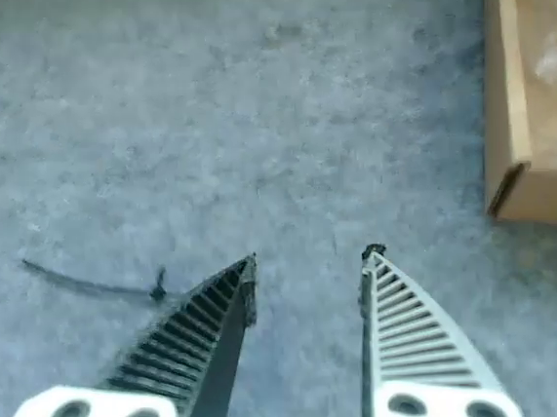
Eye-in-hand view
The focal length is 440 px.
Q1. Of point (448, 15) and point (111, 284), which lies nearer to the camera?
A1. point (111, 284)

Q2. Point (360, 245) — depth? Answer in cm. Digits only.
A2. 18

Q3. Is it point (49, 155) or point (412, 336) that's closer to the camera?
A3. point (412, 336)

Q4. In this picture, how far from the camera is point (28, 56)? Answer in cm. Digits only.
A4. 28

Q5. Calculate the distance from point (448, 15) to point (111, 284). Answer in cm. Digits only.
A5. 21

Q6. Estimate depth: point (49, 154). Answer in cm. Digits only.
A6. 24

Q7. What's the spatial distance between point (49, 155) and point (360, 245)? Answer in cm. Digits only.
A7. 17

